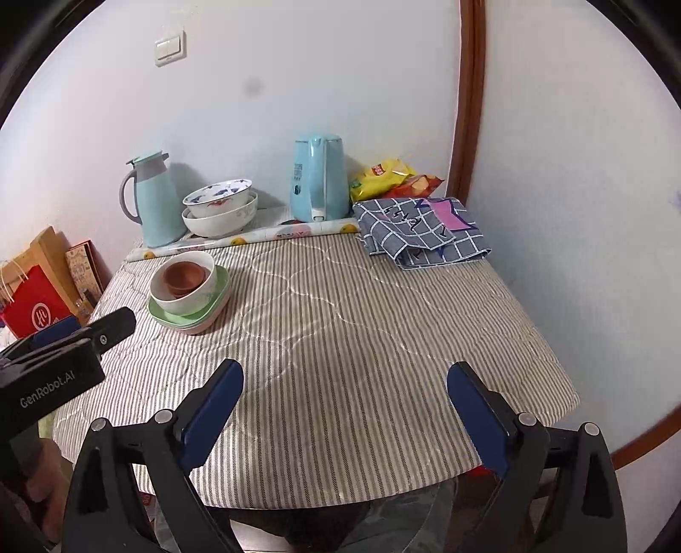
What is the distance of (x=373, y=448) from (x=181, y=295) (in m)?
0.355

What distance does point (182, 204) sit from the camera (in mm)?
585

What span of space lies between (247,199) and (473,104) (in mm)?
676

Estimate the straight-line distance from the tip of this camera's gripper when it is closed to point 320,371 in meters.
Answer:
0.217

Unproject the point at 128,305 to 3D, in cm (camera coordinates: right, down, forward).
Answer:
(-44.9, 3.3, 40.5)

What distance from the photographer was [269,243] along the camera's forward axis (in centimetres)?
55.7

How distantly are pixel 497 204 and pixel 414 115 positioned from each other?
1.116ft

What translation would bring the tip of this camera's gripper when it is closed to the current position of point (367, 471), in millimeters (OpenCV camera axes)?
(23, 164, 108)

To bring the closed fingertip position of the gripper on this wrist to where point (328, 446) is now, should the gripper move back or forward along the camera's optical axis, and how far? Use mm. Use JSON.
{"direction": "forward", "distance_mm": 130}

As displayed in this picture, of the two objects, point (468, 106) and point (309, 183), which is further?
point (468, 106)

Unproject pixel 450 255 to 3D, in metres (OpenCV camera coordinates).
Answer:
(0.220, -0.071, 0.517)

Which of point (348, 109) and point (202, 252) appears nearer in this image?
point (202, 252)

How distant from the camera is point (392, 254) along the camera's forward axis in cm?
46.1

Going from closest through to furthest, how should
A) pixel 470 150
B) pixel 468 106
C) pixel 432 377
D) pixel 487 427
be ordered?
pixel 487 427 < pixel 432 377 < pixel 468 106 < pixel 470 150

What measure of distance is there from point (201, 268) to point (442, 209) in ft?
1.683

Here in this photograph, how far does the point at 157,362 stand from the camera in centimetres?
31.9

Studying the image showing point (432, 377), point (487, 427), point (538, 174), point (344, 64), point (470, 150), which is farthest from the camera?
point (470, 150)

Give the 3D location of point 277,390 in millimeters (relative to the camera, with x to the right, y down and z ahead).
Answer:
(-86, 129, 309)

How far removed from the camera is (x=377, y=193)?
2.061 ft

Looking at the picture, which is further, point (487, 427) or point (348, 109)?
point (348, 109)

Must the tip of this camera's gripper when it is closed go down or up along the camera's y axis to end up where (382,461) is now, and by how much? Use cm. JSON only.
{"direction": "down", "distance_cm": 15.6}

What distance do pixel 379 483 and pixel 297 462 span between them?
94 mm

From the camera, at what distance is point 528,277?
1.725 ft

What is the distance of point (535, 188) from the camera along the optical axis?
448mm

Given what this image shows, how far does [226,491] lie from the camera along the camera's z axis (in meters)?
0.205

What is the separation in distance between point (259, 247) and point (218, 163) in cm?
30.0

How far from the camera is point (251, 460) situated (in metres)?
0.239
